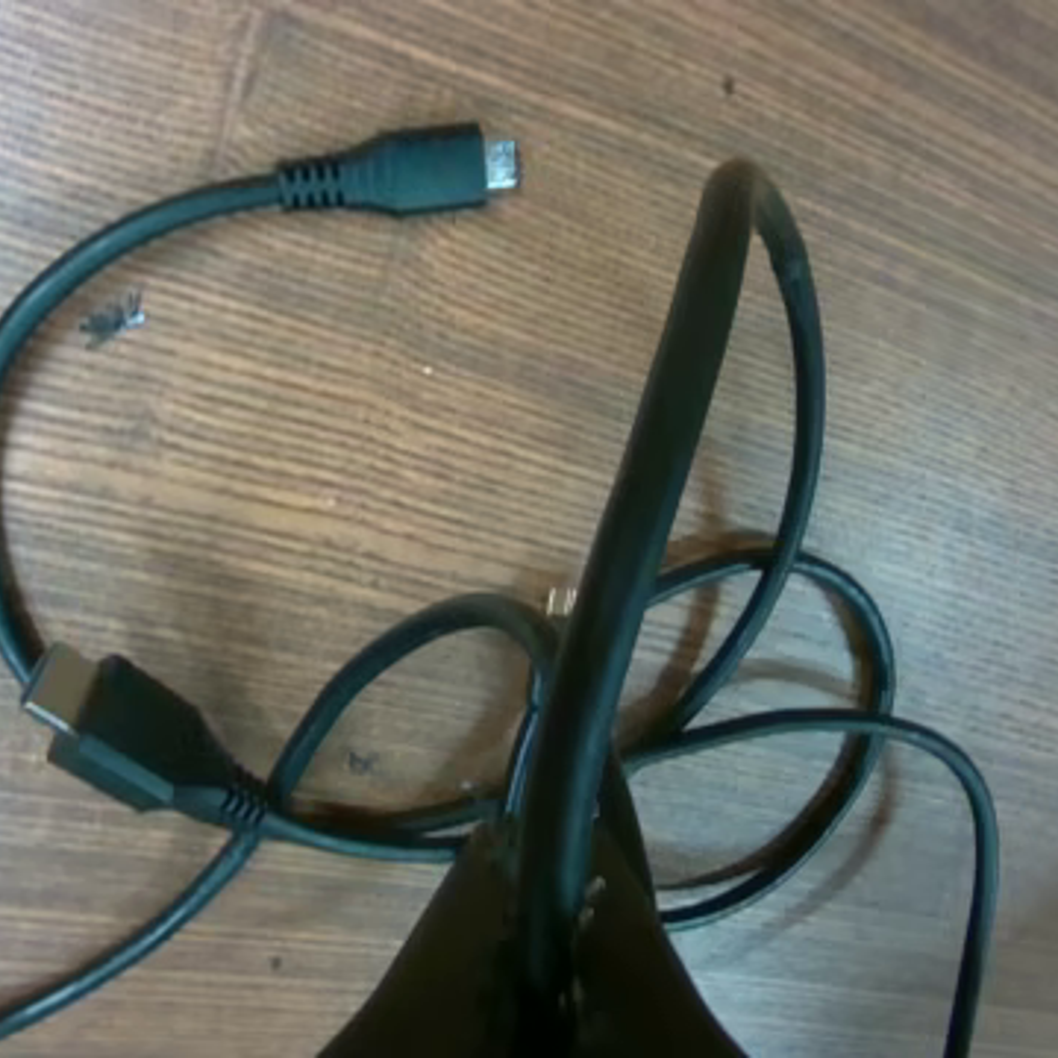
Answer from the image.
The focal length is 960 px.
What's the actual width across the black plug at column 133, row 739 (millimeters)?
It measures about 22 mm.

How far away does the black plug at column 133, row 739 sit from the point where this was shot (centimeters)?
I'd say 17.9 cm.

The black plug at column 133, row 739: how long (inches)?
Probably 2.1 in.

